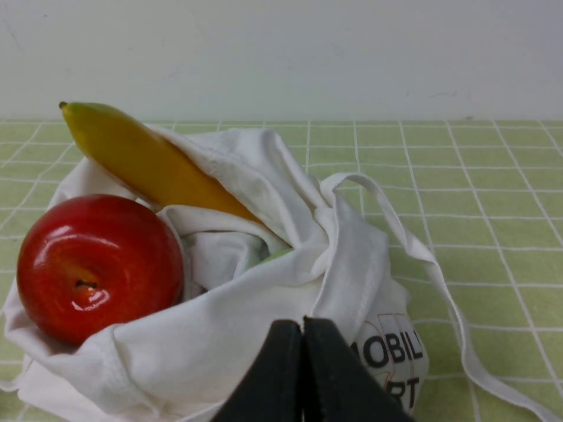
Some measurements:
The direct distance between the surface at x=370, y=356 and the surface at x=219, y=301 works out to 72 millimetres.
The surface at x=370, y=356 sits 238 millimetres from the camera.
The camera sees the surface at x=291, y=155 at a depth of 316 millimetres.
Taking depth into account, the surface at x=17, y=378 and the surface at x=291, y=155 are 196 millimetres apart.
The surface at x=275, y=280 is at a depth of 240 millimetres.
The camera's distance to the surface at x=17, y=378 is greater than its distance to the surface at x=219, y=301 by 60 millimetres.
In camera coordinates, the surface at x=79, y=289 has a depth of 259 millimetres.
